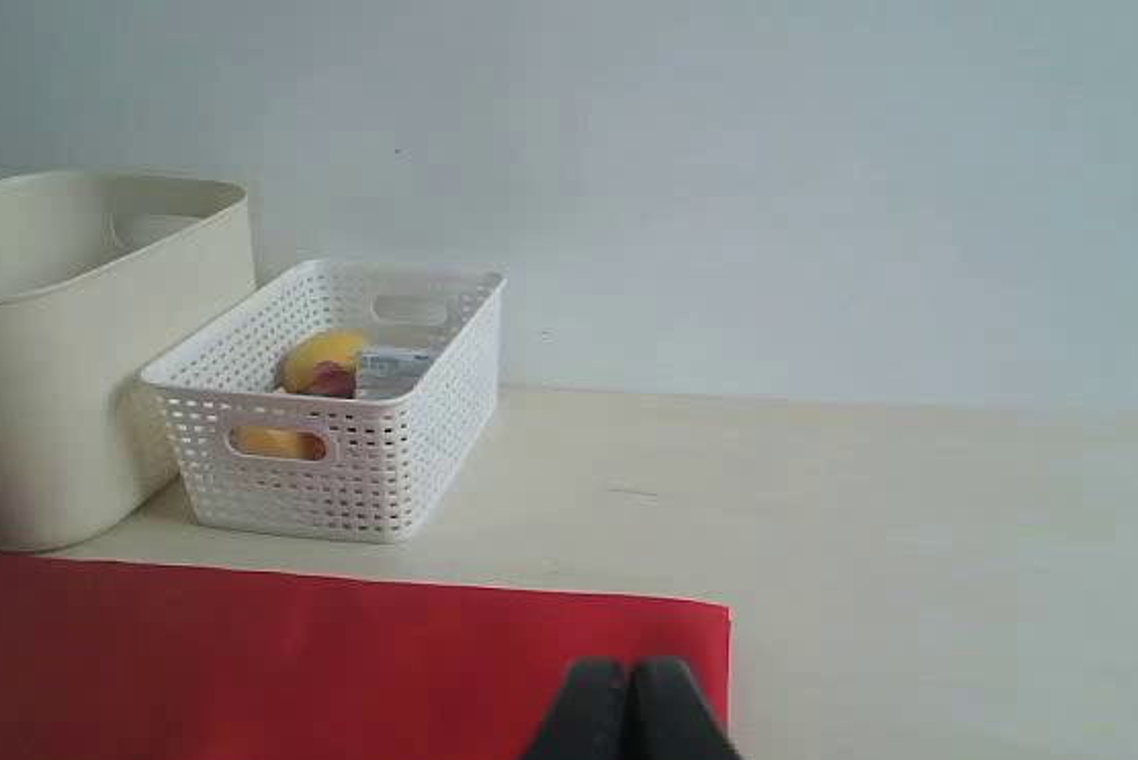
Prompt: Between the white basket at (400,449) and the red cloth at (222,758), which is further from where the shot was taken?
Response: the white basket

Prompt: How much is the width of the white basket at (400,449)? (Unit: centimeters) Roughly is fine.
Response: approximately 21 cm

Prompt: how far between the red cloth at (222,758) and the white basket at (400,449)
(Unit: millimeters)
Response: approximately 176 mm

